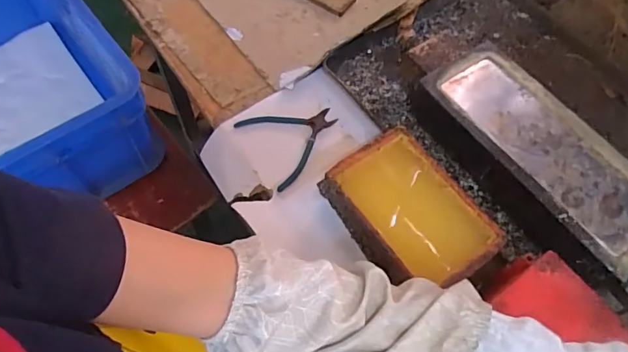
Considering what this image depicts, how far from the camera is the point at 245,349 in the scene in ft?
1.167

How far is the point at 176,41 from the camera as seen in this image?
2.572ft

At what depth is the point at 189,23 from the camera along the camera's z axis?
827mm

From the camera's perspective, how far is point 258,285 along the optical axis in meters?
0.352

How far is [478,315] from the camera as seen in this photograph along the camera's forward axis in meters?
0.400

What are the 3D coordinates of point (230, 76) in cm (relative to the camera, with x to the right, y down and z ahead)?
(-13.8, -16.3, 75.4)

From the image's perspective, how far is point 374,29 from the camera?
736mm

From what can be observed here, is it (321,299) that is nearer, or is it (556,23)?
(321,299)

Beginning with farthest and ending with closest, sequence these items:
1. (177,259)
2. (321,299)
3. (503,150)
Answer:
(503,150)
(321,299)
(177,259)

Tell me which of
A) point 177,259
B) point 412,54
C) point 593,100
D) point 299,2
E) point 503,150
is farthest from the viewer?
point 299,2

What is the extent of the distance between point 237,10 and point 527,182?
1.851 feet

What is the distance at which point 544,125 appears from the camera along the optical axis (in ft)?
2.007

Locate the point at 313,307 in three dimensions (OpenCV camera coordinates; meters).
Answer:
(-0.001, 0.106, 0.374)

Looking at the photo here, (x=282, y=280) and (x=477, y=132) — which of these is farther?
(x=477, y=132)

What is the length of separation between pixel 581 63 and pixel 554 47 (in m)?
0.052

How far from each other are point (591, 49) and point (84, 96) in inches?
35.81

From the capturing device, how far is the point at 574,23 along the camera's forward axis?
2.707 ft

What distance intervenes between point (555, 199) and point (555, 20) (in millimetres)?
424

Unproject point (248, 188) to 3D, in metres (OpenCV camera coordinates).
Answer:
(-0.092, 0.017, 0.648)

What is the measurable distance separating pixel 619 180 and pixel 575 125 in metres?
0.088

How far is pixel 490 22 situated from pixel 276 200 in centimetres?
49.9

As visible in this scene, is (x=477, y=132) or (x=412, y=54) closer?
(x=477, y=132)

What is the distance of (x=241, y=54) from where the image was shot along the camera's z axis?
789mm
